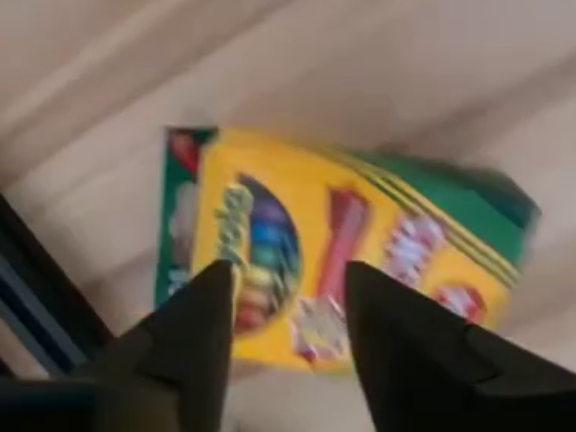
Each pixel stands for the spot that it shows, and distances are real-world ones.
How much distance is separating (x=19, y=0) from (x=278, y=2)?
87mm

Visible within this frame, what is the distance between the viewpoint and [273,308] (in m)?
0.154

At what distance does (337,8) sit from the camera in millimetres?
154

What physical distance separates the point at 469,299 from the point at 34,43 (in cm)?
16.3

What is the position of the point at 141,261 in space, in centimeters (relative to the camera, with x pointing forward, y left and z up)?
(18.8, 5.7, -1.7)

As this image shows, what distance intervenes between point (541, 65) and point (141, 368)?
0.152 meters

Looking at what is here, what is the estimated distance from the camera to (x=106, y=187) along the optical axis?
0.584 feet

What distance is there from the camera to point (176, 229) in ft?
0.587

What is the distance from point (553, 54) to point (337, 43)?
66 mm

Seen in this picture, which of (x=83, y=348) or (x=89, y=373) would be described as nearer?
(x=89, y=373)

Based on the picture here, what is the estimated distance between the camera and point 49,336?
19.0cm

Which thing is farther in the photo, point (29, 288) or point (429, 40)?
point (29, 288)

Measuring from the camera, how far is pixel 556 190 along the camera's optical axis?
17.2 centimetres

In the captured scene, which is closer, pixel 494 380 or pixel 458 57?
pixel 494 380

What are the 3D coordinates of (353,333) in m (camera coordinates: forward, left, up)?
(0.100, -0.012, -0.023)

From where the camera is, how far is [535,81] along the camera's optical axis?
16.0 centimetres

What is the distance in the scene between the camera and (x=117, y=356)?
0.064 m
